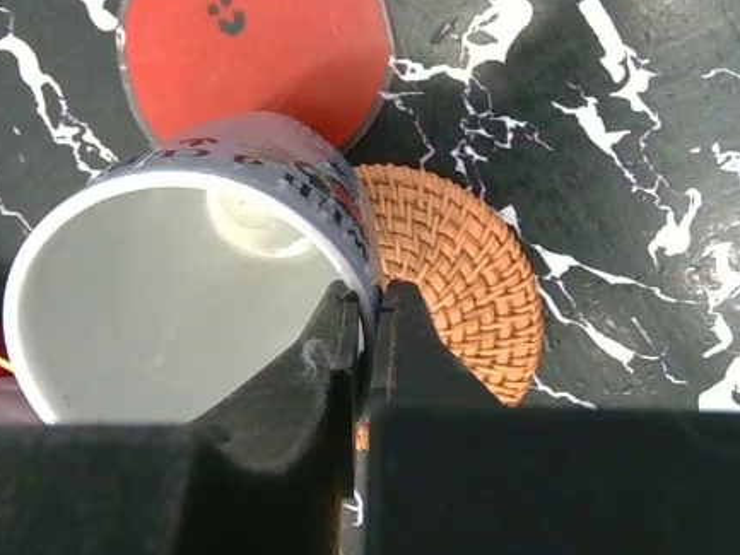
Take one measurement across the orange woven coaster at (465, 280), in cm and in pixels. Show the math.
Real span ~ 7.8 cm
Opposite edges: (372, 164), (539, 358)
Span in pixels = sqrt((539 - 372)**2 + (358 - 164)**2) = 256 px
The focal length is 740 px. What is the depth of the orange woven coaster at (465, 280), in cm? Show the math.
Depth = focal length * real span / span in pixels = 740 * 7.8 / 256 = 22.5 cm
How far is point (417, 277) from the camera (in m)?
0.227
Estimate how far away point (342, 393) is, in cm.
9.2
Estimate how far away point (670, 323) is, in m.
0.221
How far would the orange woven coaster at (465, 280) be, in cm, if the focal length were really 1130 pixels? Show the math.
Depth = focal length * real span / span in pixels = 1130 * 7.8 / 256 = 34.4 cm
